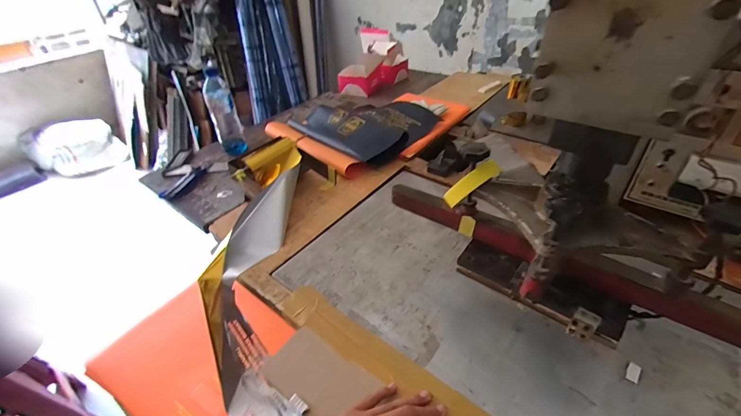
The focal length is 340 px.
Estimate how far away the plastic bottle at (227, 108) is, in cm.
91.8
